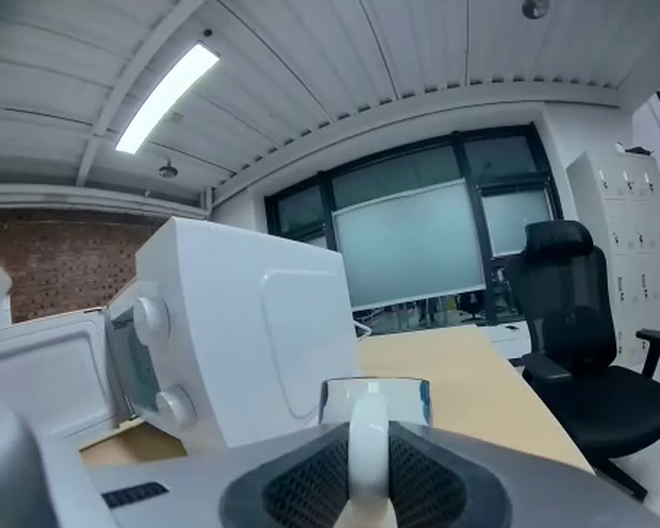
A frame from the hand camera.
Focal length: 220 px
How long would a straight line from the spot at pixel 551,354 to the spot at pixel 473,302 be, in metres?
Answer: 1.610 metres.
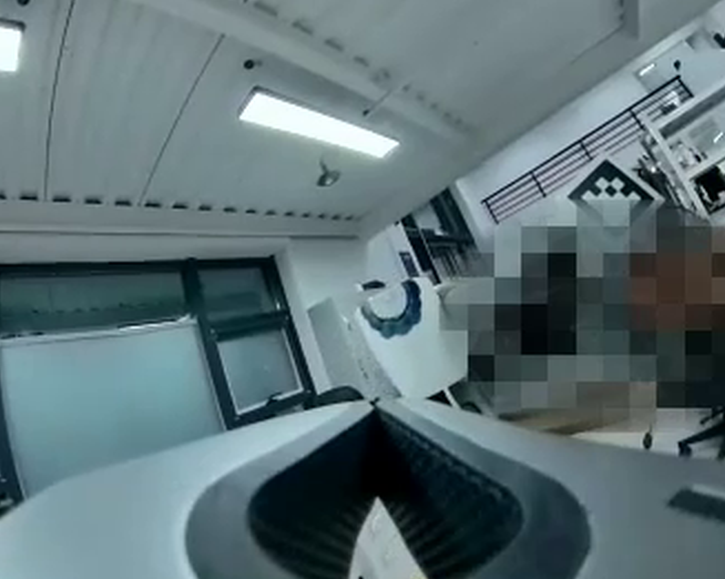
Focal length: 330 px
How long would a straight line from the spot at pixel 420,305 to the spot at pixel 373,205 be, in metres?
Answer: 4.313 metres.
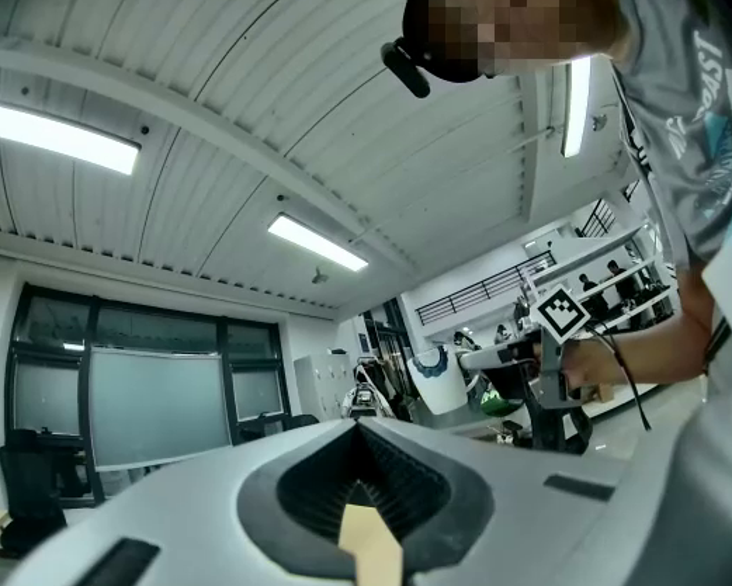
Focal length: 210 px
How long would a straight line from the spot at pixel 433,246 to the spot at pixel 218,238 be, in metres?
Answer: 2.794 metres.
